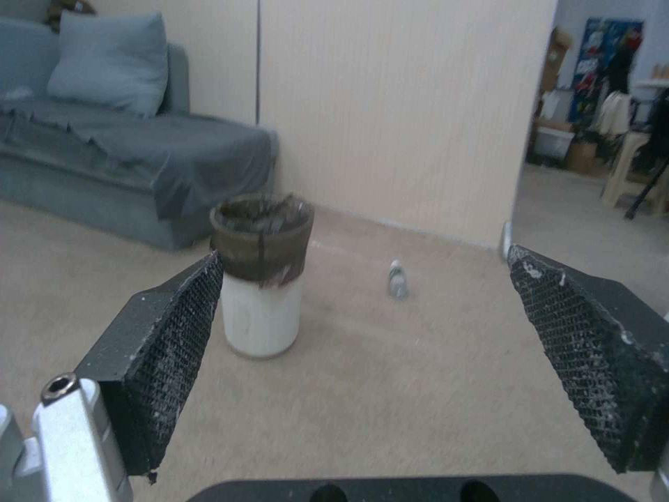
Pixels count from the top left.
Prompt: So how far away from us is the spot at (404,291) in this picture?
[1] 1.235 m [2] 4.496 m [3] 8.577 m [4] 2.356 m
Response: [1] 1.235 m

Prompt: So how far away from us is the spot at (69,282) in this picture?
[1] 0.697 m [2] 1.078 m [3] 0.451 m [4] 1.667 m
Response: [2] 1.078 m

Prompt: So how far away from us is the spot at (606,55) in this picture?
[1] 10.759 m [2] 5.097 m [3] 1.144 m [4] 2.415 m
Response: [2] 5.097 m

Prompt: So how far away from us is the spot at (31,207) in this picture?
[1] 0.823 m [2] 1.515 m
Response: [2] 1.515 m

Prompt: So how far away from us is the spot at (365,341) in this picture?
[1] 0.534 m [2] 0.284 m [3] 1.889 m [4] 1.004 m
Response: [4] 1.004 m

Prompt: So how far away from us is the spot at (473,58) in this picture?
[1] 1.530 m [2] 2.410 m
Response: [1] 1.530 m

